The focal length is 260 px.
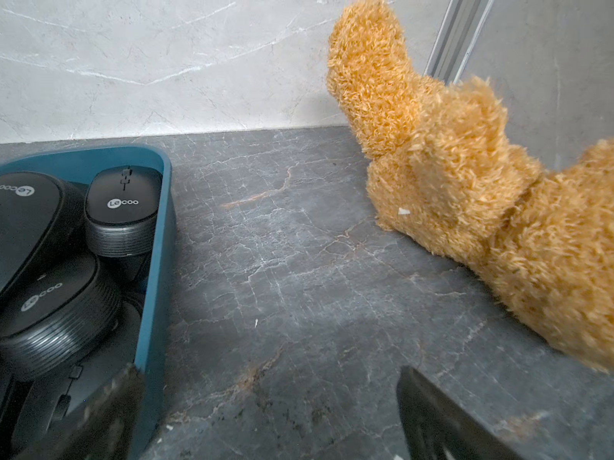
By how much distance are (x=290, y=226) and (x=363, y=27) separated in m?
0.168

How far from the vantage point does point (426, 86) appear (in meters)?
0.234

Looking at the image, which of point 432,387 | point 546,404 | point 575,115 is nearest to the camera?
point 432,387

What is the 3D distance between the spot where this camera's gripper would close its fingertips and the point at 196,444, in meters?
0.097

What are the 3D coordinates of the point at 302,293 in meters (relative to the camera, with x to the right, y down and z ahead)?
(-0.005, 0.050, 0.217)

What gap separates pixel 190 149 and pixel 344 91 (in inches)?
9.01

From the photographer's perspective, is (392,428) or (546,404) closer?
(392,428)

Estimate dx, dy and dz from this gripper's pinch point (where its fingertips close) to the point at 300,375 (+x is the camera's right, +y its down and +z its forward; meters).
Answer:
(0.007, 0.042, 0.081)

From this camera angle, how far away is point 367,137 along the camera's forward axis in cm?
23.9

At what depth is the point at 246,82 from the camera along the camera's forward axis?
37.7 cm

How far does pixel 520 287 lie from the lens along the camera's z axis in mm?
179

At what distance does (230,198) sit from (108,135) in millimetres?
273

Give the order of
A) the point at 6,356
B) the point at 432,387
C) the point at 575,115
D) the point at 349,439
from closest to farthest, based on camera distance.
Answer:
the point at 432,387 → the point at 6,356 → the point at 349,439 → the point at 575,115

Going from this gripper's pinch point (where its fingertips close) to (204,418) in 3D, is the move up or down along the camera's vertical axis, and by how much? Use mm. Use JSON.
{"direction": "down", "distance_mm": 57}

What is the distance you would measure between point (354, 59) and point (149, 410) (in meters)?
0.264

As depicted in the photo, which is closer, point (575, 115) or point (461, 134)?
point (461, 134)

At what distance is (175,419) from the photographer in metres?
0.148

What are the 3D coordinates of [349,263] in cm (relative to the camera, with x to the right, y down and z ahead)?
(3.6, 2.9, 24.4)

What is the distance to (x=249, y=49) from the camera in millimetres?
351

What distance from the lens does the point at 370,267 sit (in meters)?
0.243

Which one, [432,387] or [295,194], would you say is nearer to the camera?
[432,387]

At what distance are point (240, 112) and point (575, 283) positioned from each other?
0.403 m

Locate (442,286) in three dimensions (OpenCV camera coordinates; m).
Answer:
(0.113, 0.045, 0.239)

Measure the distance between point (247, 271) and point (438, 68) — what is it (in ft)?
1.358

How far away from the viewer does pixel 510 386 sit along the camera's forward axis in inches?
7.57

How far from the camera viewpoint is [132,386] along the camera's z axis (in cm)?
8.1

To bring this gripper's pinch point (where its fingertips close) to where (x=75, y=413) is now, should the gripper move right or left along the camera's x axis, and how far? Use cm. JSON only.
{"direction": "left", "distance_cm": 4.9}
